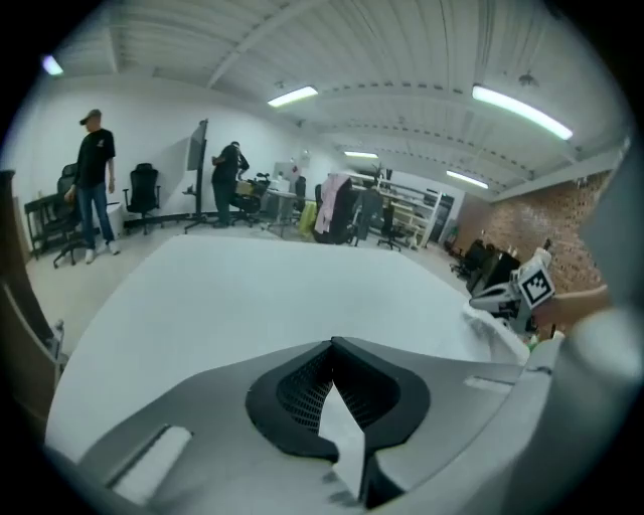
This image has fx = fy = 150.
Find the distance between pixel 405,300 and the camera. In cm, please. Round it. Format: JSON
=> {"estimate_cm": 31}
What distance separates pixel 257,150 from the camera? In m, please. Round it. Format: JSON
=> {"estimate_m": 2.87}
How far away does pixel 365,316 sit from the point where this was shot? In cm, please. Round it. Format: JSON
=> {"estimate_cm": 24}
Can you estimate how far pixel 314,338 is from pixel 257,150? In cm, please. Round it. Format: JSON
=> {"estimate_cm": 406}
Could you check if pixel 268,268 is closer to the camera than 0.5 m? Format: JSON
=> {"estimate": true}
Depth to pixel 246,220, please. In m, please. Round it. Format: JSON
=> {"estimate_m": 3.02}
